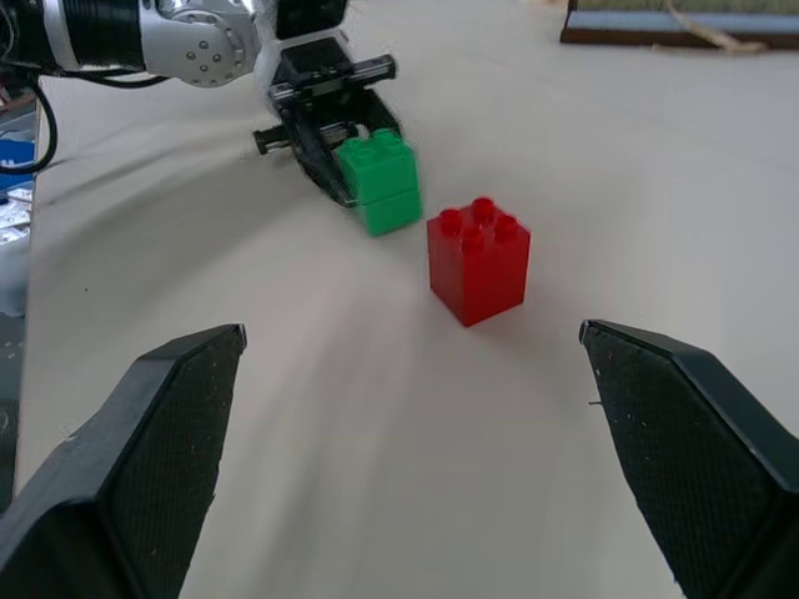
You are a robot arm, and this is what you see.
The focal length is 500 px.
I'm curious how wide the red cube is.
(A) 3.1 inches (B) 1.6 inches
Answer: B
What depth would a depth sensor at the camera report for the red cube?
(A) 4.6 inches (B) 7.4 inches
Answer: B
